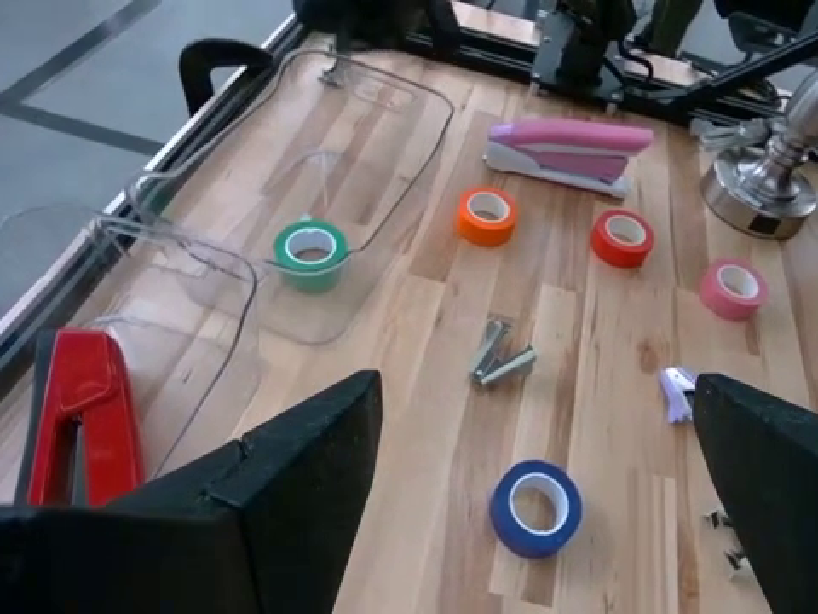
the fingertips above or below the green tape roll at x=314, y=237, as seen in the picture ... below
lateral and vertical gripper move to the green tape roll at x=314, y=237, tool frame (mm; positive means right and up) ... (-166, -49)
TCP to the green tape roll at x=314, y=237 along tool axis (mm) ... 378
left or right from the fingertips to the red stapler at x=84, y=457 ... left
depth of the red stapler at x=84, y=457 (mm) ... 323
